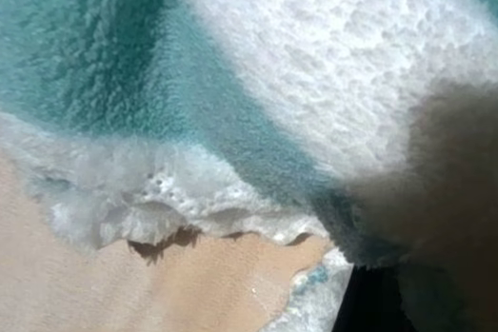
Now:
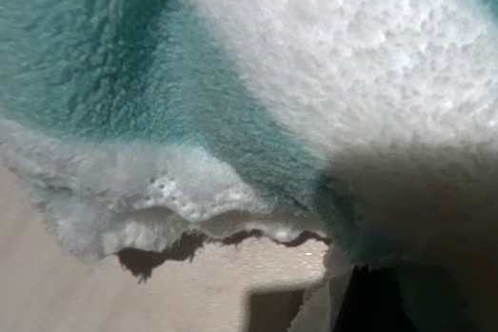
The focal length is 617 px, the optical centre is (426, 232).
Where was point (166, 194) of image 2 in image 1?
moved
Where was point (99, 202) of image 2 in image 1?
moved
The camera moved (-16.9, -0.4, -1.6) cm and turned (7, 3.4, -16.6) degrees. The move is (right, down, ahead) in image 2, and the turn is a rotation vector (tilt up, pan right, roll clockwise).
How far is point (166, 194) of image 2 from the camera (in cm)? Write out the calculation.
In image 1: it moved, so can't triangulate
Estimated depth ~ 10.6 cm
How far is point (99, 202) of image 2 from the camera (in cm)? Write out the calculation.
In image 1: it moved, so can't triangulate
Estimated depth ~ 10.8 cm
